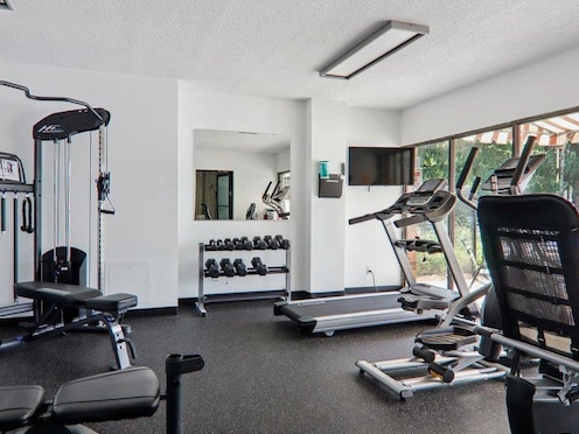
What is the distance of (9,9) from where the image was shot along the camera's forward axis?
2985 millimetres

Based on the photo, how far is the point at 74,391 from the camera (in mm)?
1523

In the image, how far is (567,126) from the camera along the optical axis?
400cm

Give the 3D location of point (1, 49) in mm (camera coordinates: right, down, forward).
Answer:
(-2721, -1583, 3769)

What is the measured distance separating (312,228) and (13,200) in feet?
11.2

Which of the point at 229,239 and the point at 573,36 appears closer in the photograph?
the point at 573,36

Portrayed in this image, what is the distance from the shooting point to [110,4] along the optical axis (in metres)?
2.92

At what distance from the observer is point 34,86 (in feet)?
13.8

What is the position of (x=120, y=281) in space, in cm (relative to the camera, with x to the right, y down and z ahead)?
(-189, 72, 448)

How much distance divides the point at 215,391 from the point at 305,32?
2875 millimetres

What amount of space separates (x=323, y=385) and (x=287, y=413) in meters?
0.48

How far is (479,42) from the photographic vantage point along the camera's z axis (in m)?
3.60

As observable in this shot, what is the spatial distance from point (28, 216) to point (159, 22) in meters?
2.32

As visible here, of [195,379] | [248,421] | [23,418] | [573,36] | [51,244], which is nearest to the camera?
[23,418]

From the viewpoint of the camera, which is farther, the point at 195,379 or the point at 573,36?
the point at 573,36

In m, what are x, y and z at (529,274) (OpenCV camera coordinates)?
(0.96, 0.23, 1.64)

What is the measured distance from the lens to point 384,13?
3.07m

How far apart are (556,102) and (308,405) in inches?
140

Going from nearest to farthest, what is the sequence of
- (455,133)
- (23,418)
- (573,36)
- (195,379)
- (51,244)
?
(23,418) → (195,379) → (573,36) → (51,244) → (455,133)

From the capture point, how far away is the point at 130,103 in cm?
452

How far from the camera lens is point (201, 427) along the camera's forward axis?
7.34 ft

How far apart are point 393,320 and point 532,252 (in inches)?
109

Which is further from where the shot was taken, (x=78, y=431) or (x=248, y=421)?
(x=248, y=421)
